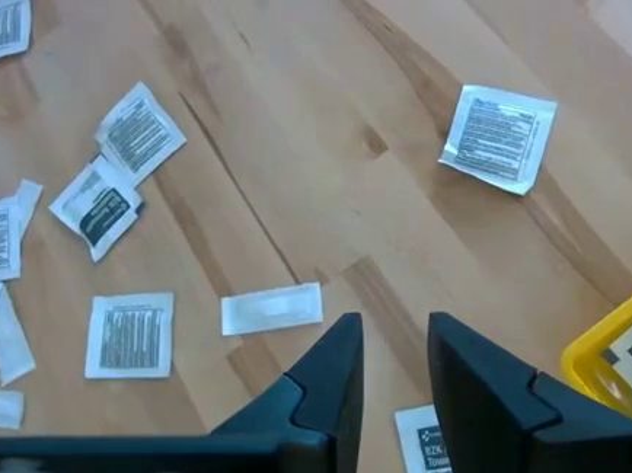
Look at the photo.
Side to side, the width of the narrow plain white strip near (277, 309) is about 2.2 cm.
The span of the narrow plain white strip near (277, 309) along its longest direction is 6.0 cm.
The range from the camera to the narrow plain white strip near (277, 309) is 26.8 cm.
